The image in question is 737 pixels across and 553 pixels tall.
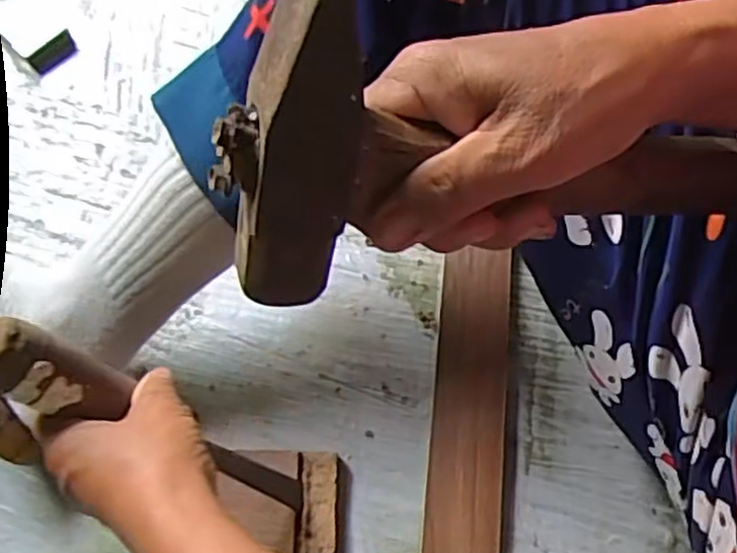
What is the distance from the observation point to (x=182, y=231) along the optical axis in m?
0.432

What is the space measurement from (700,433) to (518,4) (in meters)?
0.225

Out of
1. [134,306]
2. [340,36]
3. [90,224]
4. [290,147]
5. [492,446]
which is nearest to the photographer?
[340,36]

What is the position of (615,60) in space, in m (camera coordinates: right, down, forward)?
(0.079, -0.069, 0.233)

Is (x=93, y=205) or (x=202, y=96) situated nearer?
(x=202, y=96)

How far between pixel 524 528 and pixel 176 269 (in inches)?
11.20

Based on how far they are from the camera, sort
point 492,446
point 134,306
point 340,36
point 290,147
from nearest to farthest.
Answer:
1. point 340,36
2. point 290,147
3. point 134,306
4. point 492,446

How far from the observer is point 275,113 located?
0.207m

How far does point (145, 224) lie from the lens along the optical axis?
43.3cm

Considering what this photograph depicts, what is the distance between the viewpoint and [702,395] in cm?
35.1

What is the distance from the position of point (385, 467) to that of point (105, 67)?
16.35 inches

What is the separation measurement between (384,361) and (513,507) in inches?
5.31

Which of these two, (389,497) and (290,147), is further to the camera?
(389,497)

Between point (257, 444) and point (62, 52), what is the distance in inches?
15.10

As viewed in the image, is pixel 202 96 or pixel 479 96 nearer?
pixel 479 96

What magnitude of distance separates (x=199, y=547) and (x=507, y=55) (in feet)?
0.676

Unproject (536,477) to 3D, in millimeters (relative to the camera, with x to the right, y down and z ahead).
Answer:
(115, 138, 501)

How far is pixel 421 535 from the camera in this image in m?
0.483

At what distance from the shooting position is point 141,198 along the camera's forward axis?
0.436 meters

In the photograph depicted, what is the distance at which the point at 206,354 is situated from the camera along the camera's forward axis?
0.536 metres

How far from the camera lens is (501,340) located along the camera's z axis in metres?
0.542

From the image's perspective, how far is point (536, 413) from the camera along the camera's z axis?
520 millimetres

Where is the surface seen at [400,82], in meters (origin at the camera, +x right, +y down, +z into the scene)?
(0.011, -0.065, 0.245)
